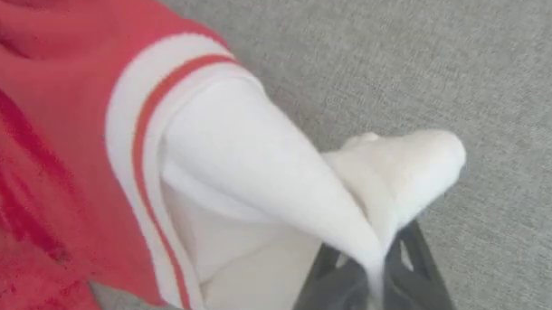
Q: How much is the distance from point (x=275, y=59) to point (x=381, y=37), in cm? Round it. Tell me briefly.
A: Going straight from point (x=275, y=59) to point (x=381, y=37) covers 5 cm.
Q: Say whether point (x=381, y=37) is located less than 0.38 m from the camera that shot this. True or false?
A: True.
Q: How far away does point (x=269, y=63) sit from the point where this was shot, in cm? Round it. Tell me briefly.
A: The distance from the camera to point (x=269, y=63) is 19 cm.
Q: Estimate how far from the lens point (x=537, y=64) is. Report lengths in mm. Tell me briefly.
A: Along the camera's viewing axis, point (x=537, y=64) is 177 mm out.
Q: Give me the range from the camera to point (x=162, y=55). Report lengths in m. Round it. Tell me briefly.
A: Point (x=162, y=55) has a depth from the camera of 0.10 m.
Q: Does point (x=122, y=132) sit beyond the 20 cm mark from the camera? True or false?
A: False.
